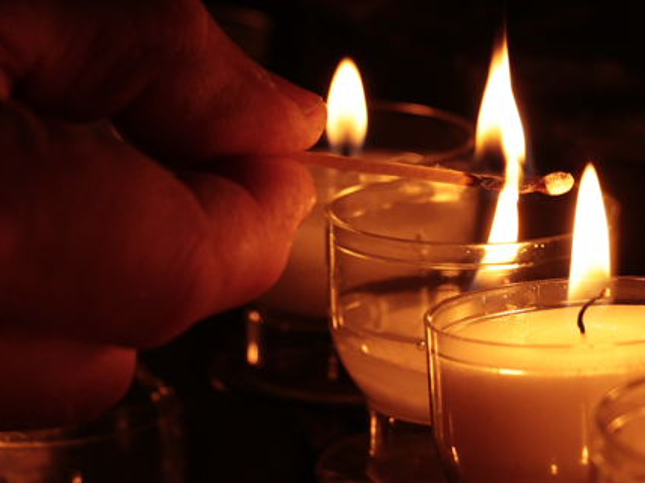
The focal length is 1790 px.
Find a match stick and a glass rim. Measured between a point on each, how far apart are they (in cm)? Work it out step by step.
Match stick: pixel (434, 173), depth ≈ 27.9 cm
Glass rim: pixel (594, 345), depth ≈ 24.7 cm
Difference across the image ≈ 3.2 cm
Depth difference = 27.9 − 24.7 = 3.2 cm
Total distance = √(difference across the image² + depth difference²) = √(3.2² + 3.2²) = 4.5 cm
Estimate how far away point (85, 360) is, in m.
0.24
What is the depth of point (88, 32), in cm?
25.6
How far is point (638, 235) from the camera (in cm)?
36.7
